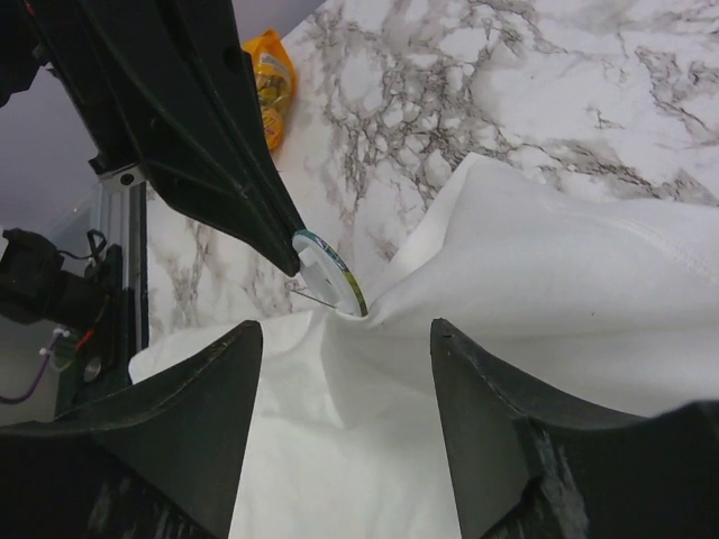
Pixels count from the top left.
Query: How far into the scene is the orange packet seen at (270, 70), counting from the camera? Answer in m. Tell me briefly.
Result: Maybe 0.510 m.
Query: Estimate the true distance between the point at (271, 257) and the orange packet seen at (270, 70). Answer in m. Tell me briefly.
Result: Roughly 0.409 m.
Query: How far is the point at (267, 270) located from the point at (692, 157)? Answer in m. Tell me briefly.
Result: Roughly 0.352 m in a straight line.
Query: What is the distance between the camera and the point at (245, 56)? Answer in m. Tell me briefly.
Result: Roughly 0.167 m.
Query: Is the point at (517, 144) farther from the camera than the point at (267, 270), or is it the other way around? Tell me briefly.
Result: the point at (267, 270)
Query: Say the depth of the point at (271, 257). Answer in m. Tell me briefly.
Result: Somewhere near 0.179 m.
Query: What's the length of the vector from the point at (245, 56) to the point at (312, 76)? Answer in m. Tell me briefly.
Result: About 0.410 m.
